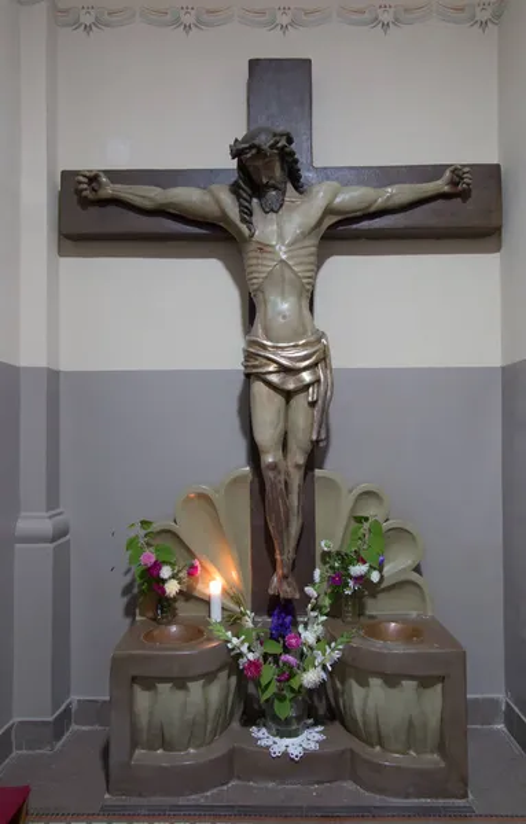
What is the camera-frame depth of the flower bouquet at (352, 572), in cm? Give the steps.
Edge pixels: (363, 516), (358, 614)
Real size across the line of sight ≈ 32.4 cm
Apparent size = √((363 - 358)² + (614 - 516)²) = 98 px
Focal length ≈ 670 px
Depth = focal length · real size / apparent size = 670 · 32.4 / 98 = 221.5 cm
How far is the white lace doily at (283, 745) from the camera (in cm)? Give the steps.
Edge pixels: (251, 735), (324, 735)
Real size across the line of sight ≈ 22.0 cm
Apparent size = 324 - 251 = 73 px
Depth = focal length · real size / apparent size = 670 · 22.0 / 73 = 201.9 cm
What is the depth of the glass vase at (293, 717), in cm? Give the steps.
Edge pixels: (264, 715), (307, 715)
Real size across the line of sight ≈ 13.2 cm
Apparent size = 307 - 264 = 43 px
Depth = focal length · real size / apparent size = 670 · 13.2 / 43 = 205.7 cm
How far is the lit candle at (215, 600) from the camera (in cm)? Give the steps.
Edge pixels: (215, 578), (215, 622)
Real size across the line of sight ≈ 13.9 cm
Apparent size = 622 - 578 = 44 px
Depth = focal length · real size / apparent size = 670 · 13.9 / 44 = 211.7 cm
